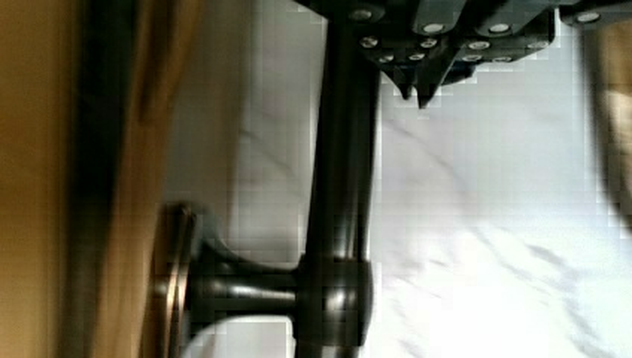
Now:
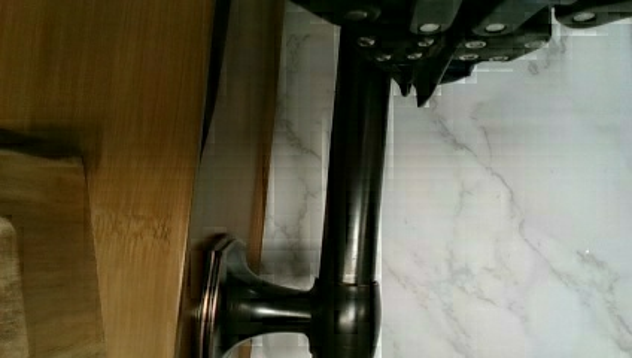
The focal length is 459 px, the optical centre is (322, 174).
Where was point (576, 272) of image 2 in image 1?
[527, 268]
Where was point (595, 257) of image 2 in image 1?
[547, 253]
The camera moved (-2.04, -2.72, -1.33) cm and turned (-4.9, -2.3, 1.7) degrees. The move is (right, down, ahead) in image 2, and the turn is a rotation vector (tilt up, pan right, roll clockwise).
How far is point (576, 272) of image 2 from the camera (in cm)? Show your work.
Match in image 1: (527, 268)
Lens distortion: small
Without the rotation = (527, 268) rotated by (4.9, 2.3, -1.7) degrees = (549, 223)
Disparity in y = 223 − 272 = -49 px
Pixels from centre = 223 − 174 = 49 px
Depth = (focal length × move down − pixels from centre × move ahead) ÷ disparity = (459 × (-2.72) − 49 × (-1.33)) ÷ (-49) = (-1248.48 − (-65.17)) ÷ (-49) = -1183.31 ÷ (-49) = 24.1 cm
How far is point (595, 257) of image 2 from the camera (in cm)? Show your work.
Match in image 1: (547, 253)
Lens distortion: small
Without the rotation = (547, 253) rotated by (4.9, 2.3, -1.7) degrees = (570, 207)
Disparity in y = 207 − 257 = -50 px
Pixels from centre = 207 − 174 = 33 px
Depth = (focal length × move down − pixels from centre × move ahead) ÷ disparity = (459 × (-2.72) − 33 × (-1.33)) ÷ (-50) = (-1248.48 − (-43.89)) ÷ (-50) = -1204.59 ÷ (-50) = 24.1 cm
